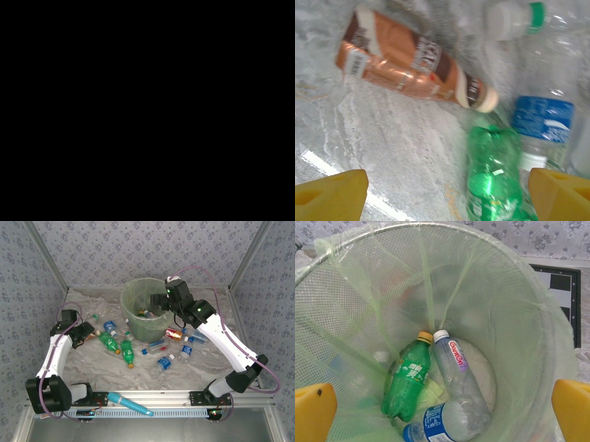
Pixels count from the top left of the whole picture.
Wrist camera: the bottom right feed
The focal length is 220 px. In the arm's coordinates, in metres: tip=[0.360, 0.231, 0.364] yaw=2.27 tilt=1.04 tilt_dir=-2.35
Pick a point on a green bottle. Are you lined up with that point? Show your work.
Green bottle: pixel (408, 379)
Where the gripper would land if lowered vertically: (474, 434)
Error right in the picture: about -0.109 m
Error up in the picture: about 0.091 m
Picture right, in the arm's axes = (cos(yaw), sin(yaw)) = (cos(2.27), sin(2.27)) = (-0.644, 0.765)
Picture up, in the arm's axes = (-sin(yaw), cos(yaw)) = (-0.765, -0.644)
Move = error right * picture right + error up * picture up = -0.109 * (-0.644, 0.765) + 0.091 * (-0.765, -0.644) = (0.001, -0.142) m
Target = tip + move = (0.360, 0.231) + (0.001, -0.142) = (0.361, 0.089) m
Distance to move = sqrt(0.001^2 + (-0.142)^2) = 0.142 m
Lined up (within 0.02 m)? 0.142 >= 0.02, so no
